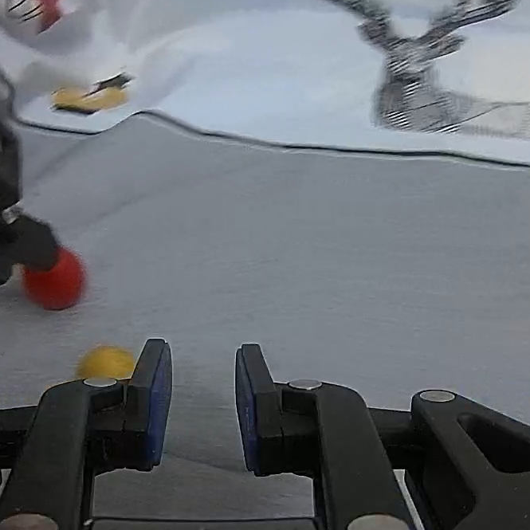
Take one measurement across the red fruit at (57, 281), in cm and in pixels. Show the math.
Real size ≈ 3.0 cm
Opposite edges: (29, 296), (83, 268)
Size in pixels = √((83 − 29)² + (296 − 268)²) = 61 px
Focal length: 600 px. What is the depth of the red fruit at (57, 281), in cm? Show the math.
Depth = focal length × real size / size in pixels = 600 × 3.0 / 61 = 29.5 cm
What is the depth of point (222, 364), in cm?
25.3
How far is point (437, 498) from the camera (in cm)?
7.5
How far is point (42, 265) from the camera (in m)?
0.225
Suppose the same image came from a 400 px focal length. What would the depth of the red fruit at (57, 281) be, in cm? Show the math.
Depth = focal length × real size / size in pixels = 400 × 3.0 / 61 = 19.7 cm
